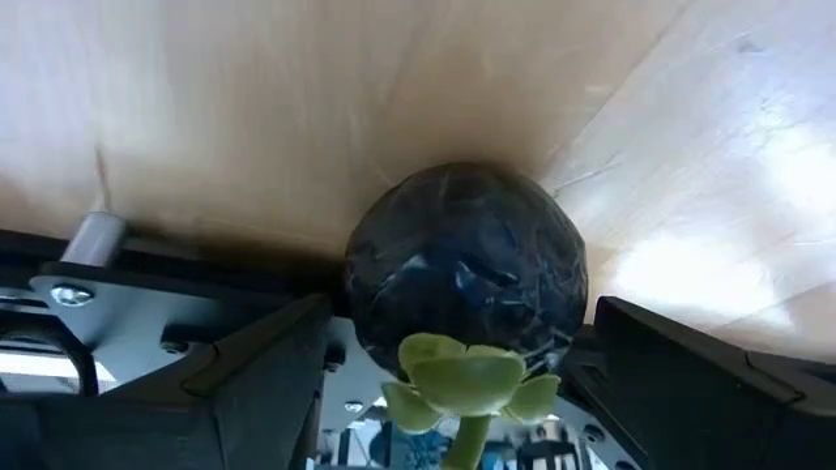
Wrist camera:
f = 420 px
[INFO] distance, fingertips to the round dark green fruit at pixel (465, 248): 2.9 cm
